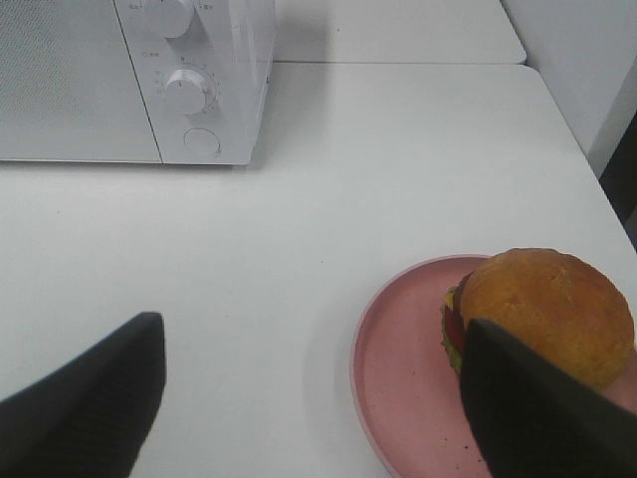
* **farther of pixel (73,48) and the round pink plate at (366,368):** pixel (73,48)
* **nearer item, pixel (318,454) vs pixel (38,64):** pixel (318,454)
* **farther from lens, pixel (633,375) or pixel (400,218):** pixel (400,218)
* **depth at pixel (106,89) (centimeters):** 46
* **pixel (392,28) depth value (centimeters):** 76
